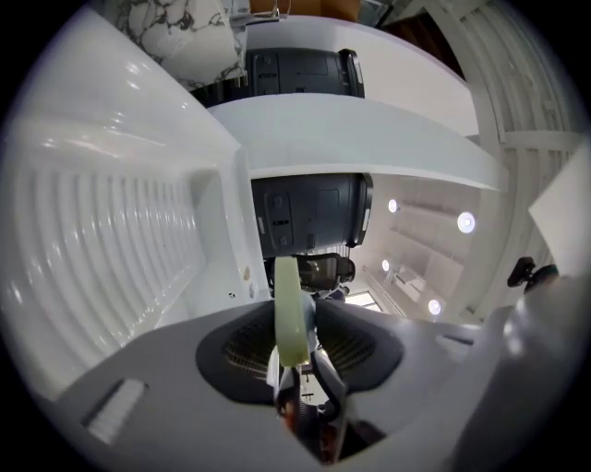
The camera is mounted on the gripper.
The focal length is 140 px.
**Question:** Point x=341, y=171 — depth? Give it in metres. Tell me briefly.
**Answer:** The camera sees point x=341, y=171 at a depth of 0.516 m.

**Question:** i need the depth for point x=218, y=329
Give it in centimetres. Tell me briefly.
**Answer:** In this image, the depth of point x=218, y=329 is roughly 5.4 cm.

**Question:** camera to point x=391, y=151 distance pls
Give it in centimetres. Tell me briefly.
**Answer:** Point x=391, y=151 appears at a camera distance of 33.8 cm.

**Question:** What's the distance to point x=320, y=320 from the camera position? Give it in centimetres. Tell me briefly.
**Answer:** The depth of point x=320, y=320 is 9.2 cm.

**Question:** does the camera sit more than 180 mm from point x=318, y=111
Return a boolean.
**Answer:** true

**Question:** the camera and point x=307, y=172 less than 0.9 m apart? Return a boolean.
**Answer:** true

